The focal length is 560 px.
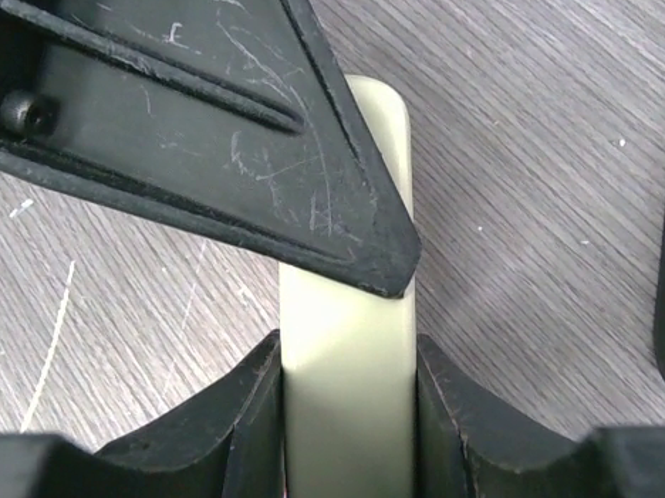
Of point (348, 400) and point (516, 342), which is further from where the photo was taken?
point (516, 342)

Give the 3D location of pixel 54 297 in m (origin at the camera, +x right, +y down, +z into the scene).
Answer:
(-0.108, 0.019, 0.221)

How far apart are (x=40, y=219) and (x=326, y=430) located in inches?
6.90

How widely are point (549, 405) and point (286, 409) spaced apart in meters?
0.091

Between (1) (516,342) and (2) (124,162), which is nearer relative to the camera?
(2) (124,162)

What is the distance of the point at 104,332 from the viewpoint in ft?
0.693

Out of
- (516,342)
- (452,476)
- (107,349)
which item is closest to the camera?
(452,476)

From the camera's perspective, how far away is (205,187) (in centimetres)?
10.2

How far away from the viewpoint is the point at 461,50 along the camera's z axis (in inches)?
7.89

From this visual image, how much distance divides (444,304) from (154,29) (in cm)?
11.9

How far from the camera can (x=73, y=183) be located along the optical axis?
92 millimetres

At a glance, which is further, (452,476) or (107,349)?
(107,349)

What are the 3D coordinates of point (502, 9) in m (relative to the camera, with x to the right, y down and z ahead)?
(0.061, -0.086, 0.200)

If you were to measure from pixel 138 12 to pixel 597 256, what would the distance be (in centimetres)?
14.3

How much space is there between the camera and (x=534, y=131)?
0.186 m

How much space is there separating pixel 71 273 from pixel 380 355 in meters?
0.155

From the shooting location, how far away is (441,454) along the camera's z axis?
90mm

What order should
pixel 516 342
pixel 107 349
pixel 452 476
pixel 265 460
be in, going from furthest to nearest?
pixel 107 349 > pixel 516 342 > pixel 265 460 > pixel 452 476

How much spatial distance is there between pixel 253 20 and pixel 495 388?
0.413 feet

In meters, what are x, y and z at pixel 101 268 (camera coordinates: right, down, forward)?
(-0.089, 0.008, 0.218)

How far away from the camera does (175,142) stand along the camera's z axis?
0.100m

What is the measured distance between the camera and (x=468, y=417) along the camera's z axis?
8.5 centimetres

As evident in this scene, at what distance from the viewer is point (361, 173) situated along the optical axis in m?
0.105
